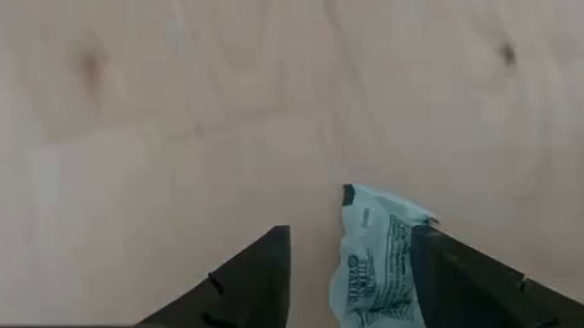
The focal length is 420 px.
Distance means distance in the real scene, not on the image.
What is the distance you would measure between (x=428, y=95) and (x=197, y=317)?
0.098m

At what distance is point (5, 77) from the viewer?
152 millimetres

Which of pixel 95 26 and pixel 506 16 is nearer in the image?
pixel 506 16

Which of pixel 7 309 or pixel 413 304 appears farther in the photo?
pixel 7 309

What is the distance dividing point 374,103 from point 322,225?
0.042 meters

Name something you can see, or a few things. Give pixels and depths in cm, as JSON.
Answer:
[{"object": "green-and-white packet", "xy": [378, 278], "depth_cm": 11.3}]

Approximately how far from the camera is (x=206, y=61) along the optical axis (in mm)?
141

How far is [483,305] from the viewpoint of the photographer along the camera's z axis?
0.224 ft

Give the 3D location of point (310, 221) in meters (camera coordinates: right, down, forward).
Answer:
(0.006, 0.018, 0.128)

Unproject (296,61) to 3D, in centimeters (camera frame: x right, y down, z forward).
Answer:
(0.2, -3.4, 13.7)

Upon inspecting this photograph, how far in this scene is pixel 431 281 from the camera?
0.090 meters

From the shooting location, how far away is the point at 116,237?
13.7 cm

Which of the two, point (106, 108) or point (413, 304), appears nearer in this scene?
point (413, 304)

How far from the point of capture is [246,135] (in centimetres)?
13.5

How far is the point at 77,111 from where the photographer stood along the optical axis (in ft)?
0.478

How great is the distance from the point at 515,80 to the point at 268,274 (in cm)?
9.9

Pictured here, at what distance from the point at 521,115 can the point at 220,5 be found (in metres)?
0.104

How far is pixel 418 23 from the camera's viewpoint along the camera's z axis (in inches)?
5.21
